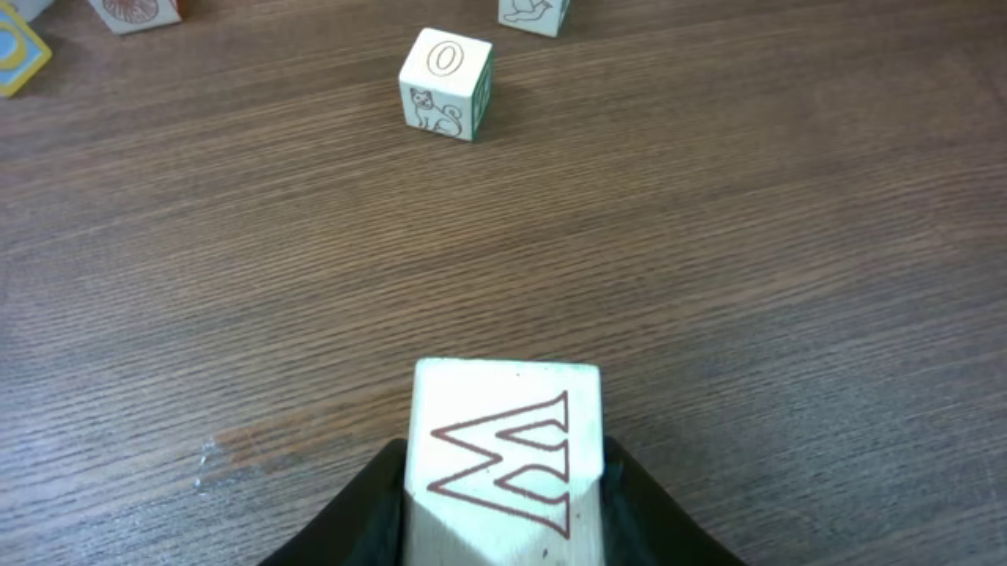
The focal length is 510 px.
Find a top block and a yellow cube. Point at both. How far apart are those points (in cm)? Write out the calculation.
Top block: pixel (446, 76), depth: about 20.0 cm
Yellow cube: pixel (25, 54), depth: about 22.4 cm
Difference across the image: about 18.9 cm
Depth difference = 22.4 - 20.0 = 2.4 cm
Distance = sqrt(difference across the image^2 + depth difference^2) = sqrt(18.9^2 + 2.4^2) = 19.1 cm
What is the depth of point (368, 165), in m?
0.218
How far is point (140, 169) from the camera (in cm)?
21.2
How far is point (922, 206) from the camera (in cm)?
22.4
